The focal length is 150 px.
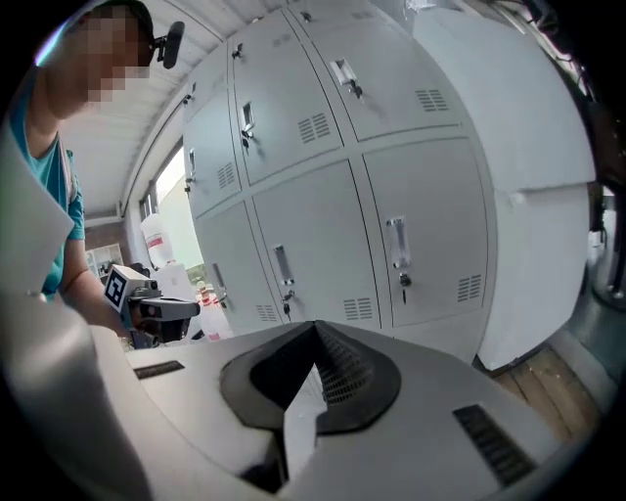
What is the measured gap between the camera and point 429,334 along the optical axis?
0.31 meters

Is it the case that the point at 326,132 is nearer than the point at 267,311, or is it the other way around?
the point at 326,132

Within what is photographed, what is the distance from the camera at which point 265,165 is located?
341 mm

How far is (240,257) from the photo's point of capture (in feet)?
1.40

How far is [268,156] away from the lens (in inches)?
13.09

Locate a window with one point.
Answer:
(172, 178)

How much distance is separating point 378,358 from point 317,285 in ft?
1.06

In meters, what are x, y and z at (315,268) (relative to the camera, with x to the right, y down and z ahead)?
(0.000, 0.049, 0.361)

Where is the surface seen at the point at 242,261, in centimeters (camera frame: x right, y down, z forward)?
(-22.7, 4.1, 42.9)

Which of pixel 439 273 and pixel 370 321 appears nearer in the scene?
pixel 439 273

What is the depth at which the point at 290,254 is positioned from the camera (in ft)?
1.22

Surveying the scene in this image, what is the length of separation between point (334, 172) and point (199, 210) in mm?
488

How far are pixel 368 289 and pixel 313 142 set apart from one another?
14.36 inches

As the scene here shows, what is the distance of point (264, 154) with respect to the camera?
1.095ft

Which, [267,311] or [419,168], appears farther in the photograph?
[267,311]

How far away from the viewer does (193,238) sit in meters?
1.61

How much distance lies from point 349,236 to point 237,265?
355 mm

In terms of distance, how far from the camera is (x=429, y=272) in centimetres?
28.3
